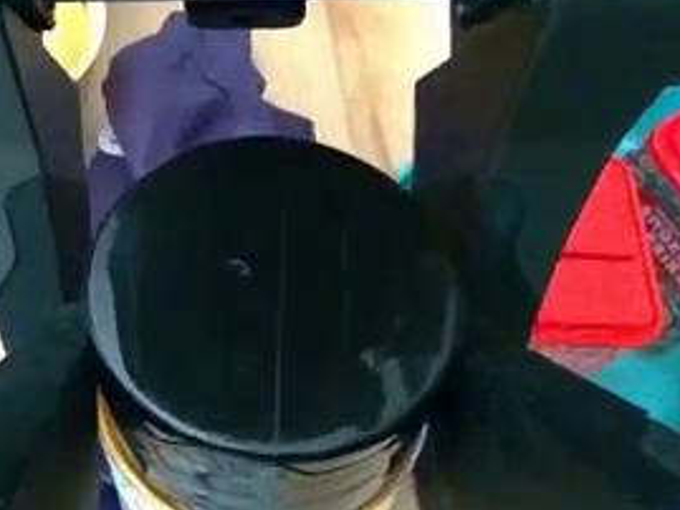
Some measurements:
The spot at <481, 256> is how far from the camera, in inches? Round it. 5 inches, roughly.
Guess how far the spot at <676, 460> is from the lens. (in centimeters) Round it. Roughly 7 centimeters from the viewpoint.
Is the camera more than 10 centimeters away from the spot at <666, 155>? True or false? true
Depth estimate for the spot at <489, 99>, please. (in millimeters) It's 118 millimeters away.
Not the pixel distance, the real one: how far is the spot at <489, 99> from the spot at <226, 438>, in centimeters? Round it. I get 6 centimeters.
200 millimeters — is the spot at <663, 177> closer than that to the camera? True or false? false
